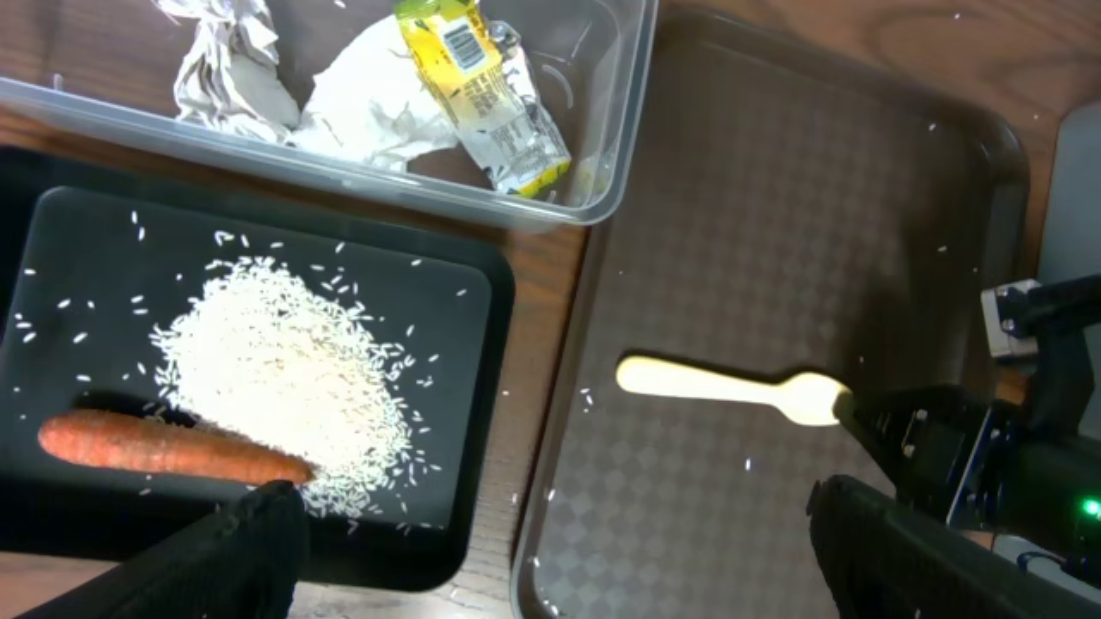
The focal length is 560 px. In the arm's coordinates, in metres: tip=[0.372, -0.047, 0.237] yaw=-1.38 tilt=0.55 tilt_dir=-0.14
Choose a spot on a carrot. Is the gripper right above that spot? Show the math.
Carrot: pixel (100, 439)
Spot straight below the gripper: (473, 389)
Error right in the image ≈ -0.189 m
Error up in the image ≈ -0.023 m
Image right, in the arm's axes = (cos(yaw), sin(yaw)) = (cos(-1.38), sin(-1.38)) = (0.190, -0.982)
Image up, in the arm's axes = (-sin(yaw), cos(yaw)) = (0.982, 0.190)
Move = error right × image right + error up × image up = -0.189 × (0.190, -0.982) + (-0.023) × (0.982, 0.190) = (-0.058, 0.181) m
Goal = tip + move = (0.372, -0.047) + (-0.058, 0.181) = (0.314, 0.134) m
Length of the move = √((-0.058)² + 0.181²) = 0.190 m
Lined up (within 0.02 m)? 0.190 ≥ 0.02, so no
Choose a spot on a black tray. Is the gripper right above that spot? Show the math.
Black tray: pixel (78, 514)
Spot straight below the gripper: (473, 389)
Error right in the image ≈ -0.209 m
Error up in the image ≈ -0.066 m
Image right, in the arm's axes = (cos(yaw), sin(yaw)) = (cos(-1.38), sin(-1.38)) = (0.190, -0.982)
Image up, in the arm's axes = (-sin(yaw), cos(yaw)) = (0.982, 0.190)
Move = error right × image right + error up × image up = -0.209 × (0.190, -0.982) + (-0.066) × (0.982, 0.190) = (-0.105, 0.193) m
Goal = tip + move = (0.372, -0.047) + (-0.105, 0.193) = (0.267, 0.146) m
Length of the move = √((-0.105)² + 0.193²) = 0.220 m
Lined up (within 0.02 m)? 0.220 ≥ 0.02, so no
